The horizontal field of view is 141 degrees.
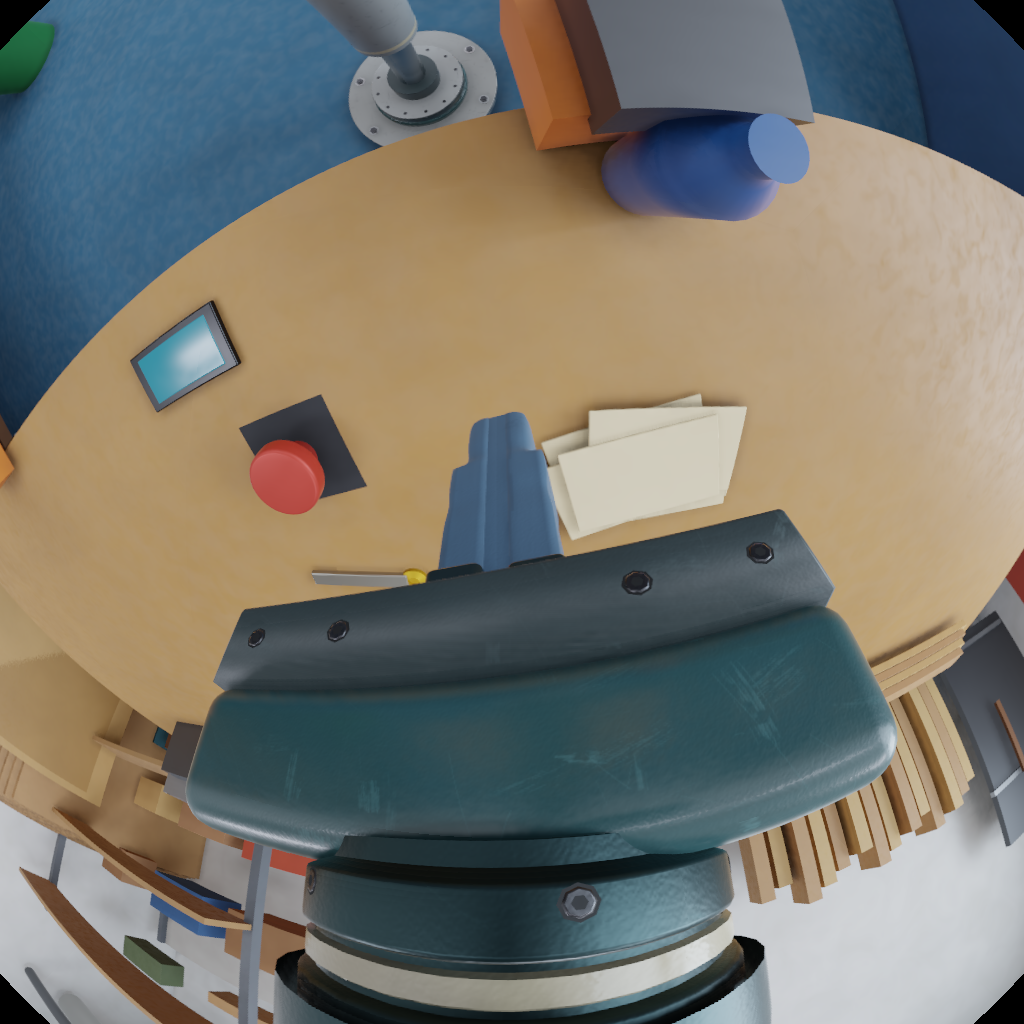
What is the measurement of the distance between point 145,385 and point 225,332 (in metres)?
0.133

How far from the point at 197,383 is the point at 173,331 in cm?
6.0

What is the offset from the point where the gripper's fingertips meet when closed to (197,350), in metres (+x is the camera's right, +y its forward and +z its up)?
(-0.296, 0.144, 0.127)

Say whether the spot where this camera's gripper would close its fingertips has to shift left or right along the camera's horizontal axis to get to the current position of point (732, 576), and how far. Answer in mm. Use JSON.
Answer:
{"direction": "right", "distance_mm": 36}

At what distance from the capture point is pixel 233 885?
1.763m

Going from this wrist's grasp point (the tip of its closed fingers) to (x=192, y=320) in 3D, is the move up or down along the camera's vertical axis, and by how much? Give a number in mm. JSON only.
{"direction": "up", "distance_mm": 151}

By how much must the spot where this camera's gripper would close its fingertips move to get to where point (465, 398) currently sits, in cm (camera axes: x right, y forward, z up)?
(-3.8, 20.7, 7.4)

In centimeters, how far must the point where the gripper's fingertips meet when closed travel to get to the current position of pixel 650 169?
16.9

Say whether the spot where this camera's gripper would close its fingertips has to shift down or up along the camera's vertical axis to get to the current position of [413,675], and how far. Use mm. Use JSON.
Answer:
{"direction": "down", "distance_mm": 51}

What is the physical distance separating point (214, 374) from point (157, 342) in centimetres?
8.1

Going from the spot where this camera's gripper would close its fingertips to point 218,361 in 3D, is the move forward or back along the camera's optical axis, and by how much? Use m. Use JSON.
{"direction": "forward", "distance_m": 0.155}

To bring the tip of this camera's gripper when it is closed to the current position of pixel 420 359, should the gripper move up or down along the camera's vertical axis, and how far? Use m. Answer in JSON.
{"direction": "up", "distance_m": 0.103}

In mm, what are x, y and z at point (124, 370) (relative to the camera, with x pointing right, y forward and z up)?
(-429, 298, 157)

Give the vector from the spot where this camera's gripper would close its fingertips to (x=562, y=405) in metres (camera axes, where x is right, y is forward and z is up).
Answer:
(0.048, 0.214, 0.069)

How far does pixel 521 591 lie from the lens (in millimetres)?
64

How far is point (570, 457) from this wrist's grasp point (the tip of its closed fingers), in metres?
0.237

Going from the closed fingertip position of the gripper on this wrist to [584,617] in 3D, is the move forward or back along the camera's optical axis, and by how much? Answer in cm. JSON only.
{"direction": "back", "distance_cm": 9.3}

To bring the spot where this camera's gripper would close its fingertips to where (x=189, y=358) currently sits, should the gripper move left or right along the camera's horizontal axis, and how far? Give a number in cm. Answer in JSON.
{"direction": "left", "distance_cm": 30.9}

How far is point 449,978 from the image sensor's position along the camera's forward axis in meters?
0.019

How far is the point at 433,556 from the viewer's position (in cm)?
48.0
